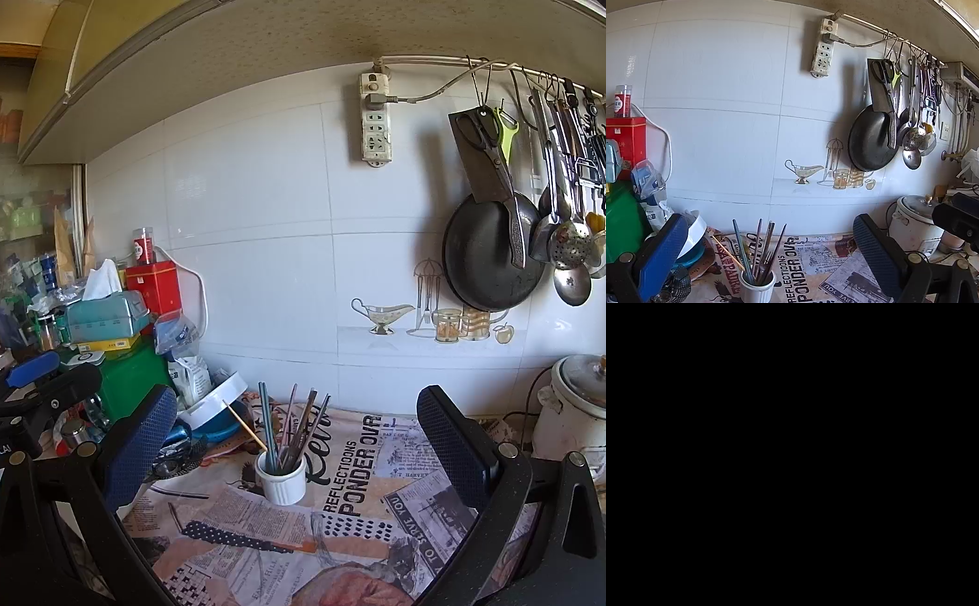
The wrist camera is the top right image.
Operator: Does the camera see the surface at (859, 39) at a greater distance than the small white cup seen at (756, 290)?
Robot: Yes.
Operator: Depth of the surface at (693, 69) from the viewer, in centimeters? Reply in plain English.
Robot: In camera coordinates, the surface at (693, 69) has a depth of 50.9cm.
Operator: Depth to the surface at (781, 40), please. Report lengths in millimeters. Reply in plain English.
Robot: The camera is separated from the surface at (781, 40) by 551mm.
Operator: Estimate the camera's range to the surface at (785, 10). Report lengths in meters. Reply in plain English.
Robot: The estimated depth of the surface at (785, 10) from the camera is 0.530m.
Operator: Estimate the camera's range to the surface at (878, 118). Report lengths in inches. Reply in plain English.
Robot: In this image, the depth of the surface at (878, 118) is roughly 23.1in.
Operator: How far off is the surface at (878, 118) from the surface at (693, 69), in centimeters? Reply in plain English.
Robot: distance from the surface at (693, 69) to the surface at (878, 118) is roughly 58.9cm
